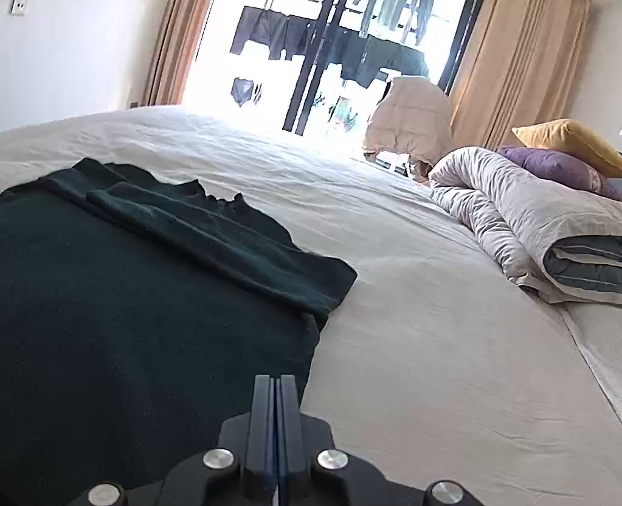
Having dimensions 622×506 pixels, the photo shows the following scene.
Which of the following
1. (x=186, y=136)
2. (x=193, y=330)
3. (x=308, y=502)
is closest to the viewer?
(x=308, y=502)

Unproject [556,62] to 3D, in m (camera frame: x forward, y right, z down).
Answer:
(2.332, 2.053, -1.610)

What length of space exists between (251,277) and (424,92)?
2426 mm

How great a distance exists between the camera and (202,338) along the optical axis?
1.139ft

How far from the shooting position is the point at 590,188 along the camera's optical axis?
115.2cm

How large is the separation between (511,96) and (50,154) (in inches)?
116.76

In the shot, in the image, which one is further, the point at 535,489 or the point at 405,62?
the point at 405,62

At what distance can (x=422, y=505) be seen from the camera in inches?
2.72

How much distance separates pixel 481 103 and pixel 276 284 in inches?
106.49

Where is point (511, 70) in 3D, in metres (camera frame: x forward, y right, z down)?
(2.382, 1.576, -1.438)

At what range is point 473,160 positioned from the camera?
4.740ft

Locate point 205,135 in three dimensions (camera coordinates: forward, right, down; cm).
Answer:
(118.3, -34.2, -39.8)

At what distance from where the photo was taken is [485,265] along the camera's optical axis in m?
1.023

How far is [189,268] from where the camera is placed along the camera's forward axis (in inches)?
17.08

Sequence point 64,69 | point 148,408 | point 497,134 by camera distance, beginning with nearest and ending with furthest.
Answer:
point 148,408, point 64,69, point 497,134

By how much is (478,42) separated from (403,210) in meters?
2.136

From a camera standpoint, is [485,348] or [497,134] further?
[497,134]

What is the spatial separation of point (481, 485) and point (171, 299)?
1.280ft

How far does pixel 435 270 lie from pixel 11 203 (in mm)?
805

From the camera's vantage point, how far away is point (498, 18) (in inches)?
88.01

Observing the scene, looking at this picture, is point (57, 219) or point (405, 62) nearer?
point (57, 219)

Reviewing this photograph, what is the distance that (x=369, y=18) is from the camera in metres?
2.894

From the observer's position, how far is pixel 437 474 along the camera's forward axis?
311 mm
